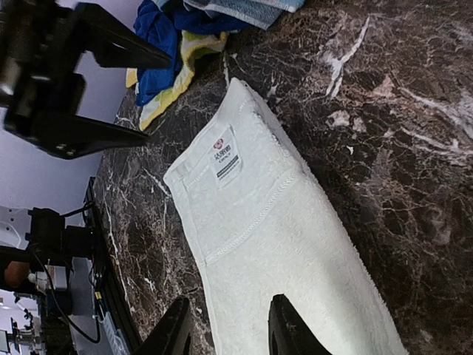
- Which side of the white towel at 267,236 are the jaws on in the picture, left or right?
= left
- If the gripper stays where it is, which is farther from its fingertips, the label or the yellow towel at 196,46?
= yellow towel
- Is the white towel at 267,236 at a larger or smaller distance from the camera than the yellow towel at 196,46? Say farther or closer.
= closer
- To head to the yellow towel at 196,46, should the white towel at 267,236 move down or up in the image?
= up
